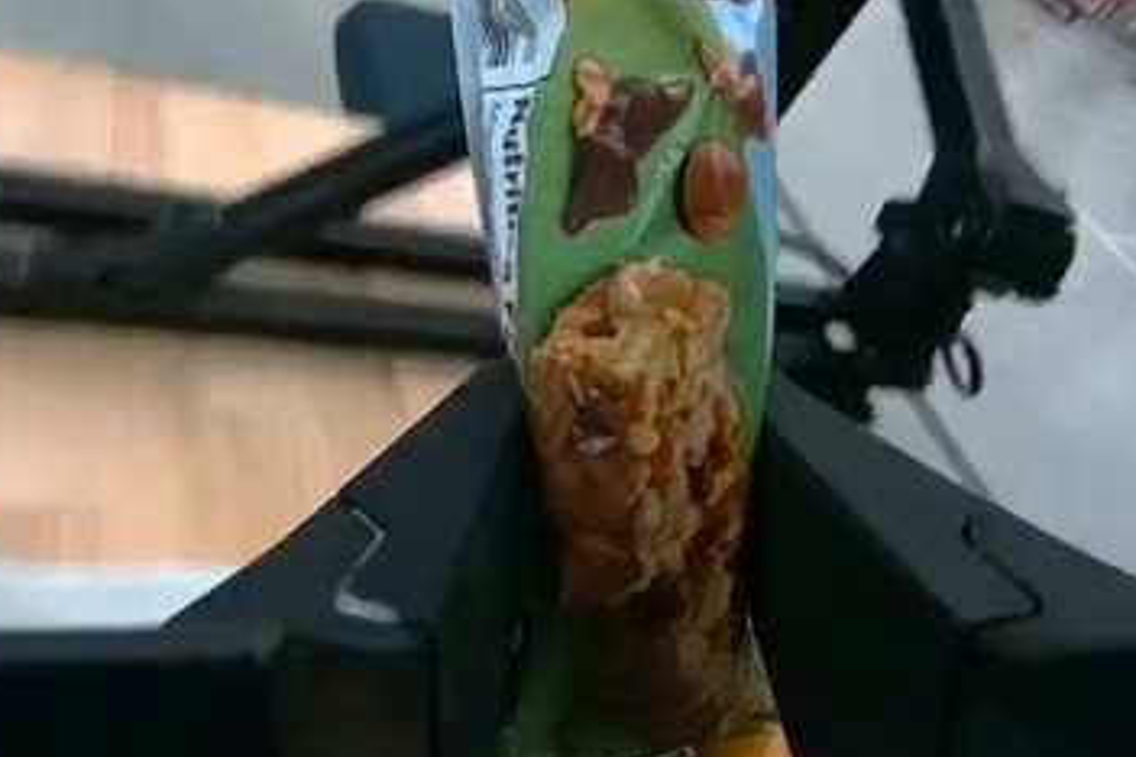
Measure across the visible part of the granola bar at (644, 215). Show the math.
Real size: about 2.4 cm
Endpoints: (482, 220), (774, 211)
Size in the image = sqrt((774 - 482)^2 + (220 - 211)^2) = 292 px
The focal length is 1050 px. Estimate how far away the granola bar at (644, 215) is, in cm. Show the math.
Depth = focal length * real size / size in the image = 1050 * 2.4 / 292 = 8.6 cm
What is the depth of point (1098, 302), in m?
3.000
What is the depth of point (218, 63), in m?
1.882
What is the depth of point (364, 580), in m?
0.063
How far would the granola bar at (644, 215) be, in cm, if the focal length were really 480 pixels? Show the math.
Depth = focal length * real size / size in the image = 480 * 2.4 / 292 = 3.9 cm
